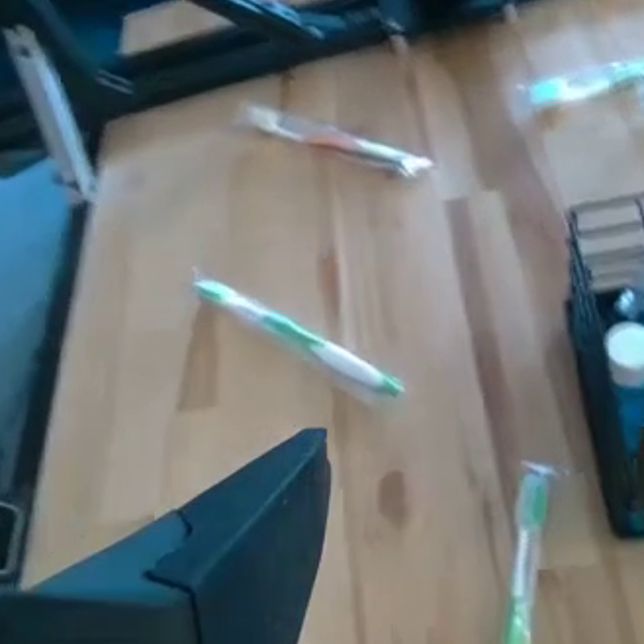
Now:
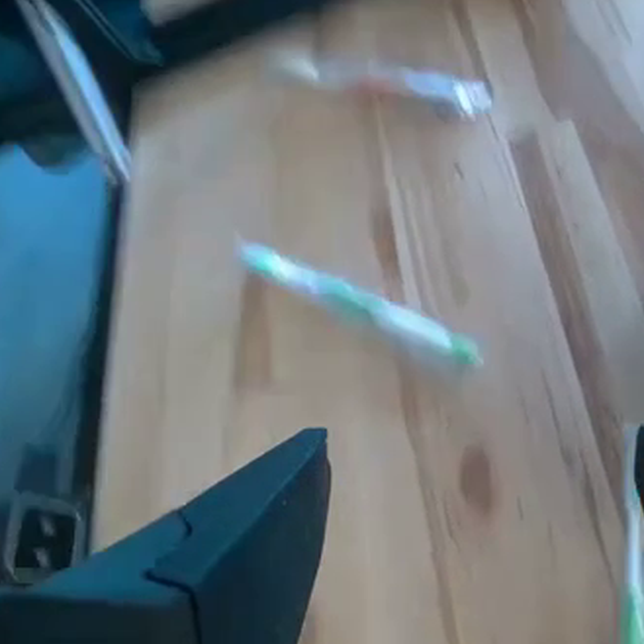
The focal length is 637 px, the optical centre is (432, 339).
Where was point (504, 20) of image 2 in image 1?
[449, 100]
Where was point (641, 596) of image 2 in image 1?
[522, 599]
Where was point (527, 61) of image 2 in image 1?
[466, 138]
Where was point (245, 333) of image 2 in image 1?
[194, 356]
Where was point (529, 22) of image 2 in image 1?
[470, 104]
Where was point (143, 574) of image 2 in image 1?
on the gripper
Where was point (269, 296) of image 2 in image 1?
[219, 324]
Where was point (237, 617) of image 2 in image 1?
on the gripper
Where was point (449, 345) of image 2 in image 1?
[379, 381]
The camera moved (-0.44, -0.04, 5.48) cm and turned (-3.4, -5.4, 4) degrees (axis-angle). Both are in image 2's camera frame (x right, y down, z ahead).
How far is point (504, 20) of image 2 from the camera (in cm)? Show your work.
Same point in image 1: (449, 100)
Lens distortion: small
Corrected for the turn = (449, 100) rotated by (3.4, 5.4, -4) degrees = (492, 52)
Disparity in y = 52 - 20 = 32 px
Pixels from centre = 52 - 339 = -287 px
Depth = (focal length × move down - pixels from centre × move ahead) / disparity = (637 × (-0.04) - (-287) × 5.48) / 32 = (-25.48 - (-1572.76)) / 32 = 1547.28 / 32 = 48.4 cm
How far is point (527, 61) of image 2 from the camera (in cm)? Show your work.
Same point in image 1: (466, 138)
Lens distortion: small
Corrected for the turn = (466, 138) rotated by (3.4, 5.4, -4) degrees = (512, 90)
Disparity in y = 90 - 61 = 29 px
Pixels from centre = 90 - 339 = -249 px
Depth = (focal length × move down - pixels from centre × move ahead) / disparity = (637 × (-0.04) - (-249) × 5.48) / 29 = (-25.48 - (-1364.52)) / 29 = 1339.04 / 29 = 46.2 cm
